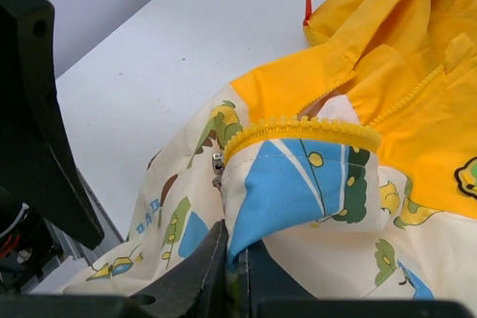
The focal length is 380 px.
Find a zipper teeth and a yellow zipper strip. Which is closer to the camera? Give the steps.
Zipper teeth: at (416, 92), depth ≈ 26.7 cm
Yellow zipper strip: at (327, 130), depth ≈ 12.1 cm
Comparison: 12.1 < 26.7
Closer to the camera: yellow zipper strip
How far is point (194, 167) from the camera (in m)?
0.24
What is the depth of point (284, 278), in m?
0.09
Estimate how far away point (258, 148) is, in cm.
11.7
